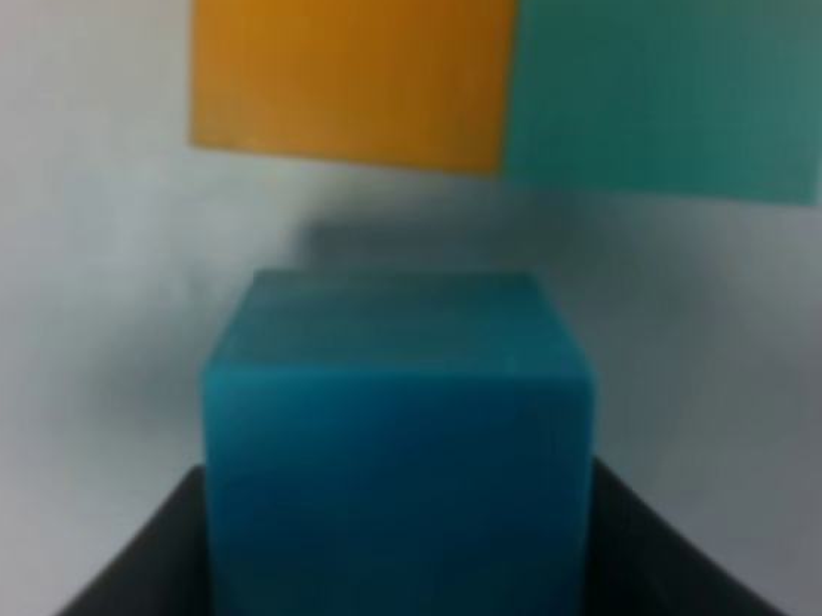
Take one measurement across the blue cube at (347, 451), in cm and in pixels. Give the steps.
Actual span ≈ 4.2 cm
Edge pixels: (206, 451), (591, 451)
Apparent span = 591 - 206 = 385 px
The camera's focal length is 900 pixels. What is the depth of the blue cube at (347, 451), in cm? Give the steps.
Depth = focal length · actual span / apparent span = 900 · 4.2 / 385 = 9.8 cm
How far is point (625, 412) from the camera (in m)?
0.16
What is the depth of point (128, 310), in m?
0.16
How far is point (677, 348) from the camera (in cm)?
16.1
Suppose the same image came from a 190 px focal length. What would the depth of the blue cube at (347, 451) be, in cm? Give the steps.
Depth = focal length · actual span / apparent span = 190 · 4.2 / 385 = 2.1 cm
